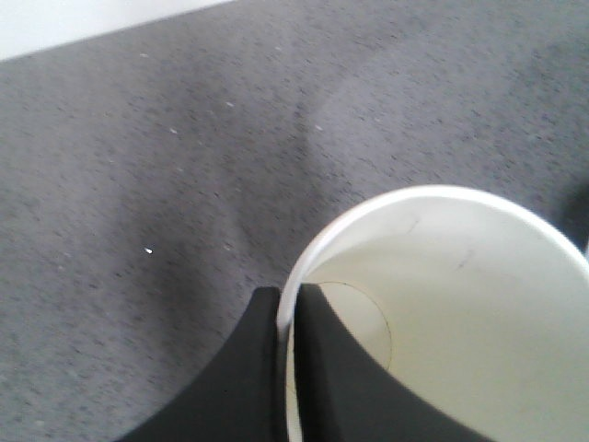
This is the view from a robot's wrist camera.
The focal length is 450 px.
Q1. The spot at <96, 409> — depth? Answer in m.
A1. 0.305 metres.

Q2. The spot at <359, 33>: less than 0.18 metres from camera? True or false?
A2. False.

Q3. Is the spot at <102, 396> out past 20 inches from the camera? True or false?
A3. False.

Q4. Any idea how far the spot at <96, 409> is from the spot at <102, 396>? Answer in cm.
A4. 0.9 centimetres.

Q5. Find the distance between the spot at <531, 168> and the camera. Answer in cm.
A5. 34.5 centimetres.

